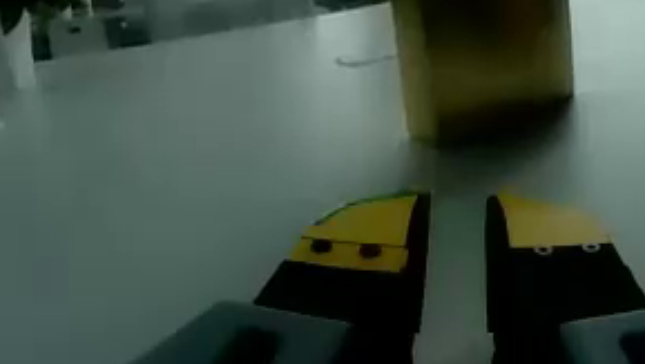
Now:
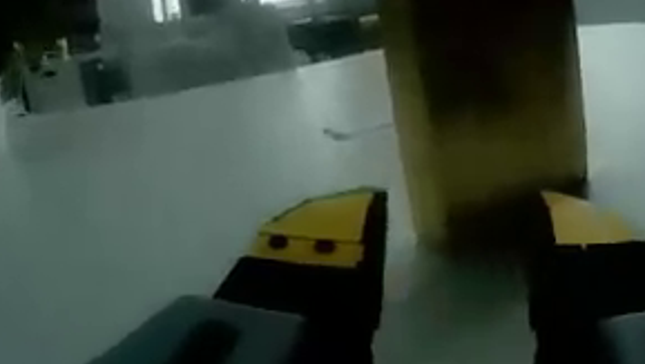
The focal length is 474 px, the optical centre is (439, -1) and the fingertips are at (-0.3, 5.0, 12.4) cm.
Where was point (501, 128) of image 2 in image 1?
[490, 45]
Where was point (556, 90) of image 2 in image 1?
[545, 15]
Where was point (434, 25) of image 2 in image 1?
out of view
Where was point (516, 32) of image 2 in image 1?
out of view
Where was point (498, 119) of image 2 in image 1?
[488, 36]
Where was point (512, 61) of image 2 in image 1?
out of view
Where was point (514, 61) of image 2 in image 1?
out of view
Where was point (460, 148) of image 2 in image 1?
[452, 62]
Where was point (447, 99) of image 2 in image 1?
[439, 9]
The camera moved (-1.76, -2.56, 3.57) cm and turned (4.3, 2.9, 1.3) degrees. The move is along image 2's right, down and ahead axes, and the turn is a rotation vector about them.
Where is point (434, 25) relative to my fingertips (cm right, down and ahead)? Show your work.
In image 1: out of view, so can't triangulate
Depth ≈ 24.3 cm
Right of the camera = (x − centre x) × depth / focal length = (434 − 439) × 24.3 / 474 = -0.3 cm
Down from the camera = (y − centre y) × depth / focal length = (25 − (-1)) × 24.3 / 474 = 1.3 cm
From the fingertips = (right, down, depth) − fingertips = (-0.3, 1.3, 24.3) − (-0.3, 5.0, 12.4) = (0.0, -3.7, 11.9) cm
Between the fingers? no
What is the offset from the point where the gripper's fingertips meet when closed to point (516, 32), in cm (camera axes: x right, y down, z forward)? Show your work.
In image 1: out of view, so can't triangulate
Depth ≈ 26.8 cm
Right of the camera = (x − centre x) × depth / focal length = (516 − 439) × 26.8 / 474 = 4.4 cm
Down from the camera = (y − centre y) × depth / focal length = (32 − (-1)) × 26.8 / 474 = 1.9 cm
From the fingertips = (right, down, depth) − fingertips = (4.4, 1.9, 26.8) − (-0.3, 5.0, 12.4) = (4.7, -3.1, 14.4) cm
Between the fingers? no
